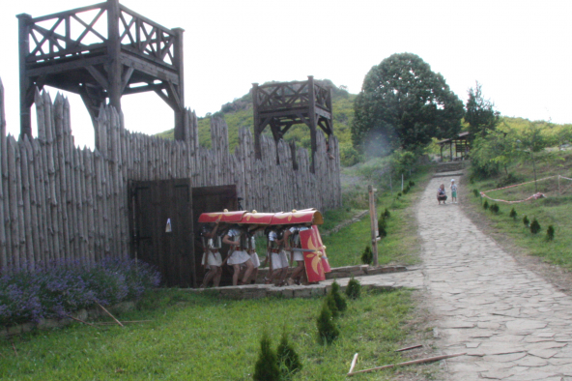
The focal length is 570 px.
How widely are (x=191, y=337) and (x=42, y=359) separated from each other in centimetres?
159

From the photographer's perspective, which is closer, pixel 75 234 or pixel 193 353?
pixel 193 353

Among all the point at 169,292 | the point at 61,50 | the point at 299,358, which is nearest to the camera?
the point at 299,358

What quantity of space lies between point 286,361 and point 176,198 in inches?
209

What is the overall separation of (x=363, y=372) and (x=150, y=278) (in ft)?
16.2

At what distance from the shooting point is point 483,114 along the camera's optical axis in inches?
2013

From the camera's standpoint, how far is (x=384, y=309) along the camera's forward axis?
24.4 feet

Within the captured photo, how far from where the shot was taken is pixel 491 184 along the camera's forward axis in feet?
105

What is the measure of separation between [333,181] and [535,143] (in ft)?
36.2

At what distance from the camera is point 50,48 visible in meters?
11.0

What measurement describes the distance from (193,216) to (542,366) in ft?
21.7

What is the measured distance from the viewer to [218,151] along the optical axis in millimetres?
12848

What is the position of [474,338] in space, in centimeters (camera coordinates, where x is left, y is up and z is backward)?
(-192, -151, -585)

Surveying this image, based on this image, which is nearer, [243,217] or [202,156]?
[243,217]

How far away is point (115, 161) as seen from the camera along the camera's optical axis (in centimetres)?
946

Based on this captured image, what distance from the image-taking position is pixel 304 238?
31.9ft

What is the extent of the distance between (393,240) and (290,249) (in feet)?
23.3

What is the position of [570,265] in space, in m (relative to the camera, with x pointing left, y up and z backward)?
(-4.66, -1.24, -9.60)

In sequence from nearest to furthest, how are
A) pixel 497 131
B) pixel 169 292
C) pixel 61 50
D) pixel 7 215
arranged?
pixel 7 215 → pixel 169 292 → pixel 61 50 → pixel 497 131

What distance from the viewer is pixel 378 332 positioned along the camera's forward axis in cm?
635

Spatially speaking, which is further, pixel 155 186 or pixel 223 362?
pixel 155 186

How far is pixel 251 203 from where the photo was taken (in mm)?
14368

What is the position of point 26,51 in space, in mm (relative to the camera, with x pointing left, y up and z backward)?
(5124, 2733, -11166)
